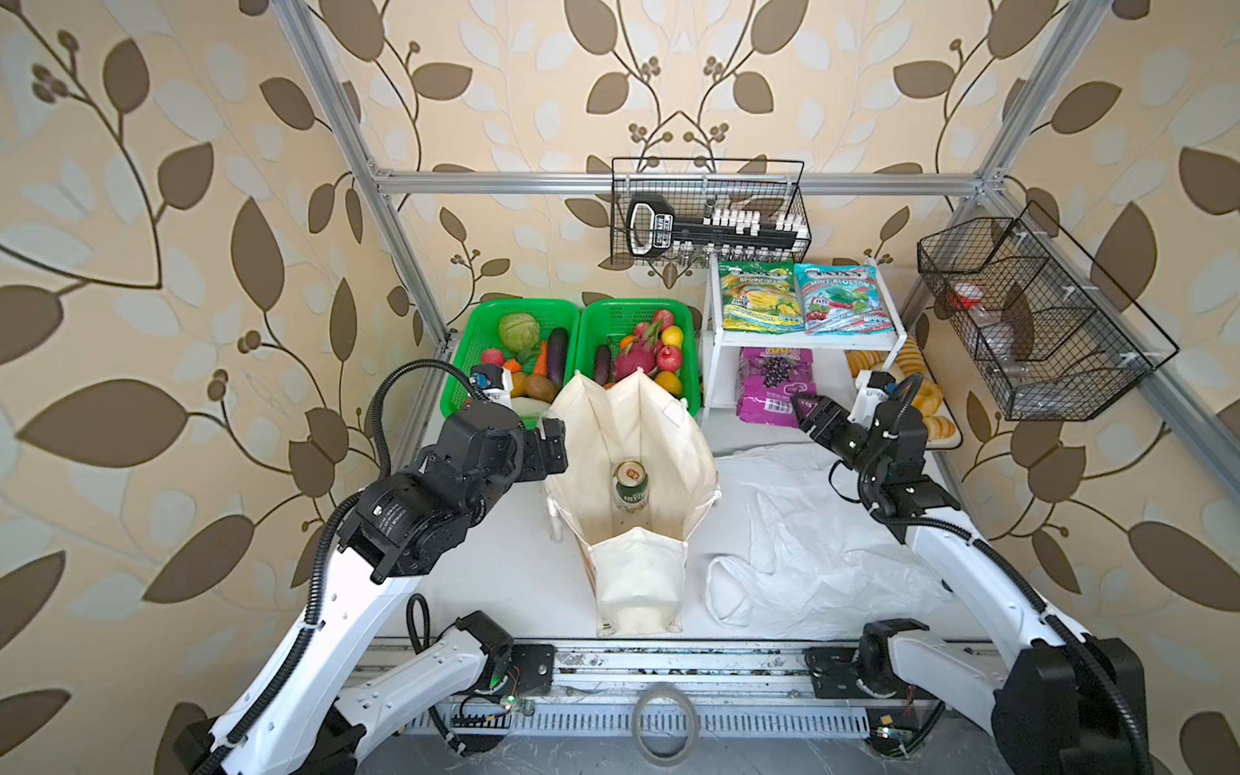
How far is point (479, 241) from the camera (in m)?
1.055
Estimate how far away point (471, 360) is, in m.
1.099
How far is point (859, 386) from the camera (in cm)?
73.8
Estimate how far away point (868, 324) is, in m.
0.749
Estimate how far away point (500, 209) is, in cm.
99.1
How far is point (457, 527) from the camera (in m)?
0.428
